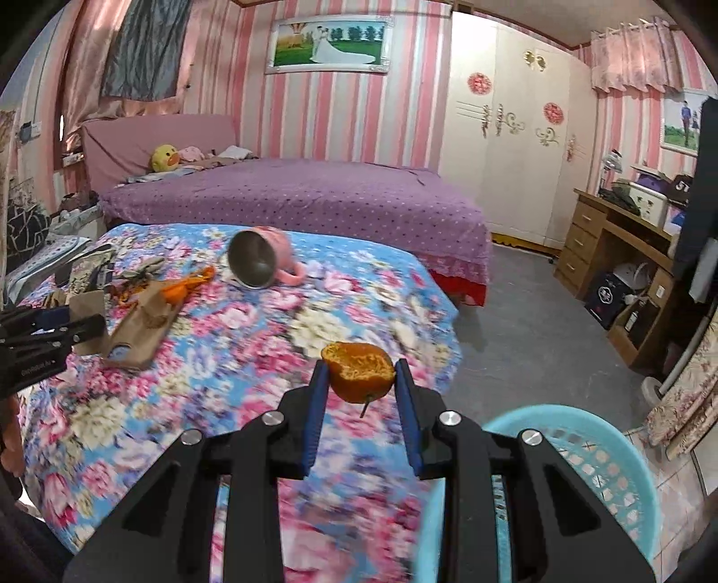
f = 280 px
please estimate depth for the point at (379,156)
103.3 in

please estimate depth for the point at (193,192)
40.2 in

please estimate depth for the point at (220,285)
13.1 in

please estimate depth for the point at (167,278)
13.5 in

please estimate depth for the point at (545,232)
85.2 in

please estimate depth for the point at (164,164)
57.5 in

